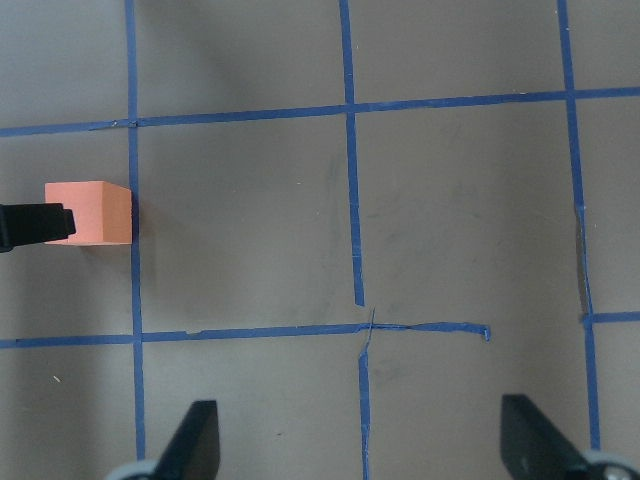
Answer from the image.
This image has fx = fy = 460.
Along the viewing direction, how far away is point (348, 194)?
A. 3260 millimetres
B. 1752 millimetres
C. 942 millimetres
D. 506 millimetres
D
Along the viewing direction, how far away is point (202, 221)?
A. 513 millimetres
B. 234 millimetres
A
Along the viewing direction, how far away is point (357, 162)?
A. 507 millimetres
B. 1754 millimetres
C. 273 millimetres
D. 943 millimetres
A
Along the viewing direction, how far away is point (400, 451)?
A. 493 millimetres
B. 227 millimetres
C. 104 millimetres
A
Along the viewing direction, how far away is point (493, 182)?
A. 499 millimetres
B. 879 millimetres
A
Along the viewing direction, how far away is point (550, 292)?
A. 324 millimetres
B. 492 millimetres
B
